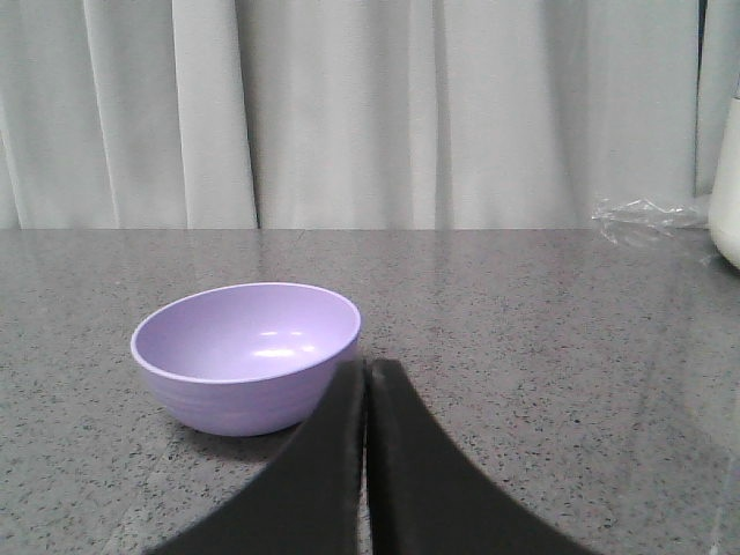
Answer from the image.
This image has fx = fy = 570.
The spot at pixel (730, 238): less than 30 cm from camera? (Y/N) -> N.
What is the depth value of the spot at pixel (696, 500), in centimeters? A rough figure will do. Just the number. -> 28
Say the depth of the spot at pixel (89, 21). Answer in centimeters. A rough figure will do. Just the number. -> 67
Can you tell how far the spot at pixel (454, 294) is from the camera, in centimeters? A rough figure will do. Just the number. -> 53
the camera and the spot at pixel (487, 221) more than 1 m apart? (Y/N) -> N.
